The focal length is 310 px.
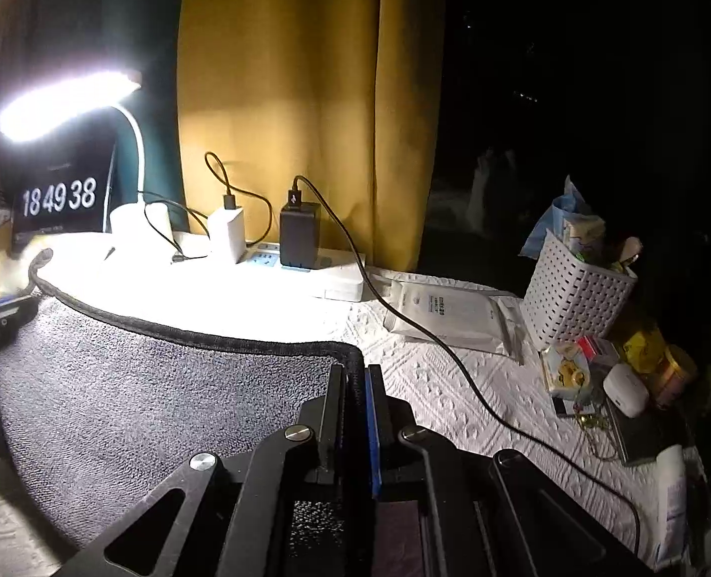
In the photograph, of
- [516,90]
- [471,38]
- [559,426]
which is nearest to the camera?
[559,426]

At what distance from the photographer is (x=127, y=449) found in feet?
0.402

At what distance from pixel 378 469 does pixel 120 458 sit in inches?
6.39

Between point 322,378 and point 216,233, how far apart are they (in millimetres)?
220

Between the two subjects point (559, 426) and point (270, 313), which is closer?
point (559, 426)

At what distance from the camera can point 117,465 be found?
0.388ft

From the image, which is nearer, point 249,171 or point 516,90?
point 516,90

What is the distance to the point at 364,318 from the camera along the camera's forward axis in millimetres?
316

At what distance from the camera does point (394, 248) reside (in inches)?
15.04

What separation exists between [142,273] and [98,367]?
19.9 centimetres

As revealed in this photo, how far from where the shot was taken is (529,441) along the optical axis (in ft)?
0.657

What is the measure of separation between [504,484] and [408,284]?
0.299 meters

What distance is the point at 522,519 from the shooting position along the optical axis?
4.5 centimetres

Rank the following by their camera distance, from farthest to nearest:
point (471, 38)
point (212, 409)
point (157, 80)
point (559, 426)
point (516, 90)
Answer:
point (157, 80)
point (516, 90)
point (471, 38)
point (559, 426)
point (212, 409)

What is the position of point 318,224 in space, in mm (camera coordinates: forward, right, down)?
(322, -39, -68)

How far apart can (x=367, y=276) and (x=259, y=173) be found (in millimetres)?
179

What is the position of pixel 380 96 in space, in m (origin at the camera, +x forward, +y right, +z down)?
(0.260, 0.024, -0.187)

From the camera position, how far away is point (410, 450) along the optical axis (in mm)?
73

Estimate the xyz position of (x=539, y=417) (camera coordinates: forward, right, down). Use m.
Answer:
(0.220, 0.161, 0.112)

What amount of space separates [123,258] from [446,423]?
0.424 meters

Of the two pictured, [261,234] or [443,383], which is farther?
[261,234]

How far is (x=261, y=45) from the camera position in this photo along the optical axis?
0.240 m

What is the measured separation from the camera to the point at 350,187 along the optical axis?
0.334 m
